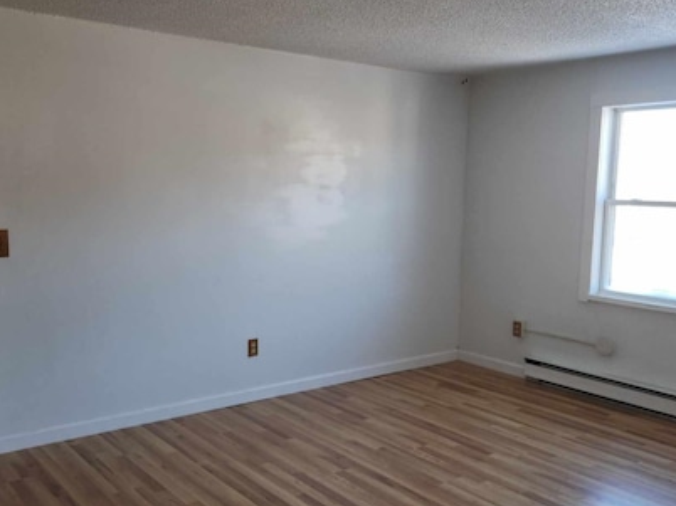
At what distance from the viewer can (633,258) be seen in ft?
15.6

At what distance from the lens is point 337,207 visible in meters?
4.89

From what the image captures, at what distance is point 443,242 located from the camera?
18.4 feet

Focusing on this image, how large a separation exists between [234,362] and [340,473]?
4.22 ft

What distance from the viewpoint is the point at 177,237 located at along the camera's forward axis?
13.5 feet

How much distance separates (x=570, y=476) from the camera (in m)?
3.45

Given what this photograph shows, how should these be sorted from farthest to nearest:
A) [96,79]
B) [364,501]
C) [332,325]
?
[332,325] → [96,79] → [364,501]

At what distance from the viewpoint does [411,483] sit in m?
3.33

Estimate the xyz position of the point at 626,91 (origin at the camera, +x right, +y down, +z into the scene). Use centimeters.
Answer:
(188, -105, 457)

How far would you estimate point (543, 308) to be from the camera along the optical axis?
5131mm

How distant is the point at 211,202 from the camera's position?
425cm

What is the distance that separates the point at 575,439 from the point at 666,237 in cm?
152

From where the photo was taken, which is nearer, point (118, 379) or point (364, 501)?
point (364, 501)

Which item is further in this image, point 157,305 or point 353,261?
point 353,261

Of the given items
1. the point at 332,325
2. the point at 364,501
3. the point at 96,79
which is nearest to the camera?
the point at 364,501

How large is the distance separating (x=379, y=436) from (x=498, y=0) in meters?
2.40

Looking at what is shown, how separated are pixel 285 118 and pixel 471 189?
185 centimetres

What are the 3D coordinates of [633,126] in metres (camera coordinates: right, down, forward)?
(1.99, -0.85, 4.72)

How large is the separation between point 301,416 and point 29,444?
5.21ft

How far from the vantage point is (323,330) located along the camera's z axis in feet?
16.0

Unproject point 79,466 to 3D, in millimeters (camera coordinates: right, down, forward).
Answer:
(-1326, 1097, 3427)

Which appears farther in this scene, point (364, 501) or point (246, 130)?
point (246, 130)

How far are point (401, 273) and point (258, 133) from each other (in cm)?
165
